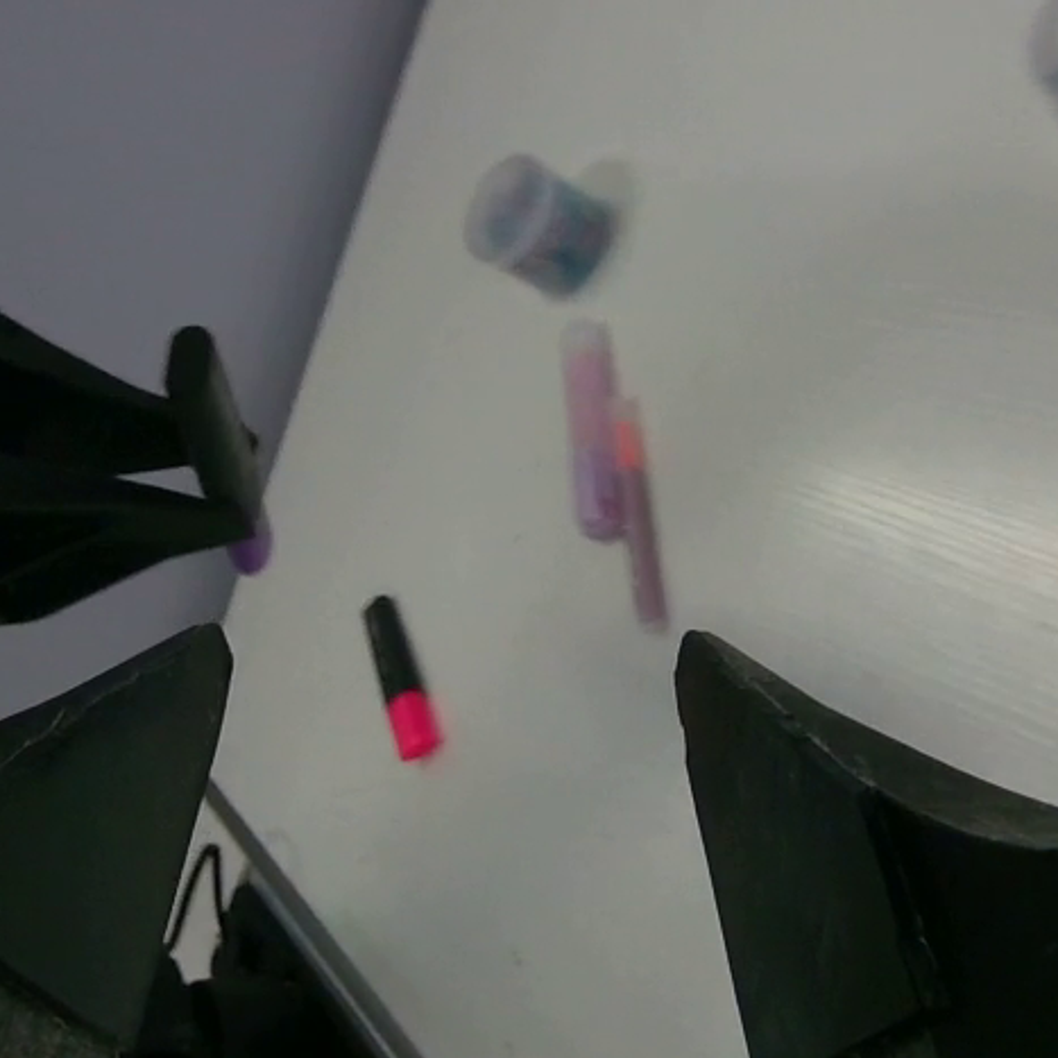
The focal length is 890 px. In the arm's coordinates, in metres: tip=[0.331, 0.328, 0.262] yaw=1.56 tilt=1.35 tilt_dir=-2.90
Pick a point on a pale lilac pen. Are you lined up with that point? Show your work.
Pale lilac pen: pixel (590, 386)
Going straight down, the gripper lands at: (1000, 764)
Offset right in the image ≈ -0.151 m
Offset up in the image ≈ 0.201 m
Image right, in the arm's axes = (cos(yaw), sin(yaw)) = (cos(1.56), sin(1.56)) = (0.011, 1.000)
Image up, in the arm's axes = (-sin(yaw), cos(yaw)) = (-1.000, 0.011)
Move = offset right × image right + offset up × image up = -0.151 × (0.011, 1.000) + 0.201 × (-1.000, 0.011) = (-0.203, -0.149) m
Goal = tip + move = (0.331, 0.328) + (-0.203, -0.149) = (0.128, 0.179) m
Length of the move = √((-0.203)² + (-0.149)²) = 0.252 m
Lined up (within 0.02 m)? 0.252 ≥ 0.02, so no
